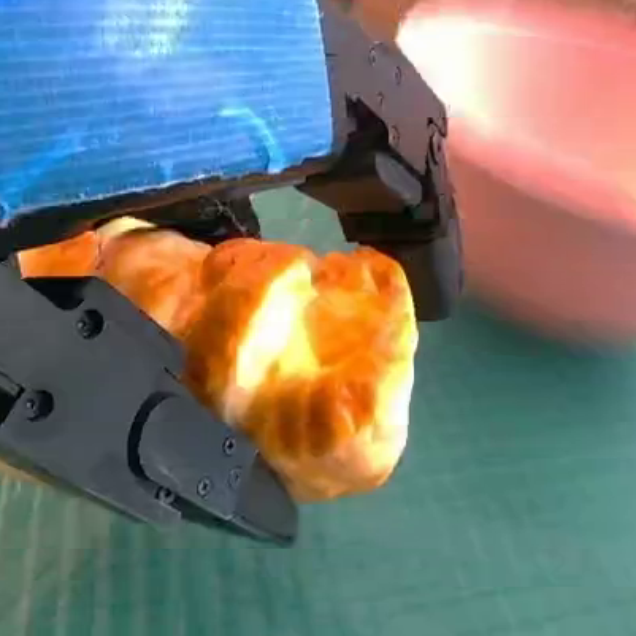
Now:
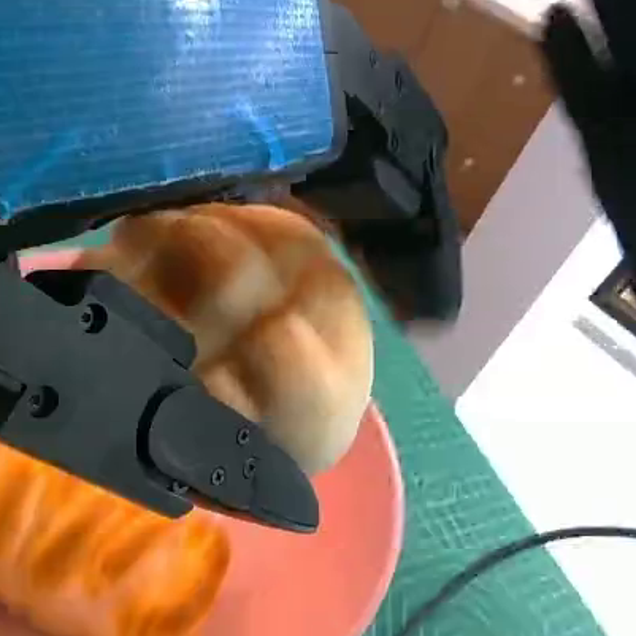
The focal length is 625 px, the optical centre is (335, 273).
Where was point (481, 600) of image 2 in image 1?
out of view
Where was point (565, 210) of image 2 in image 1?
out of view
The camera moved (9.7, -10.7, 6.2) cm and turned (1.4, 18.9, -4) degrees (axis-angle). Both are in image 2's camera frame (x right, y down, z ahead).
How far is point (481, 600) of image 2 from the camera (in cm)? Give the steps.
Match in image 1: out of view, so can't triangulate
Depth by eye: about 32.7 cm
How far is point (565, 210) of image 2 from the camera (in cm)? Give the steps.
Match in image 1: out of view, so can't triangulate
Depth by eye: about 93.5 cm
